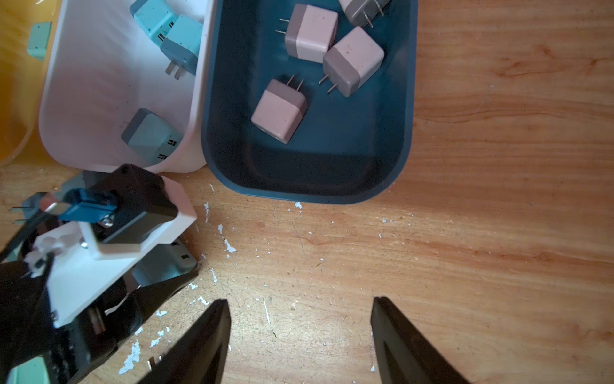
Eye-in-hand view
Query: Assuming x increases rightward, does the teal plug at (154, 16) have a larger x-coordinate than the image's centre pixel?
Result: no
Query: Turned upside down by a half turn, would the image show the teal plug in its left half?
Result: no
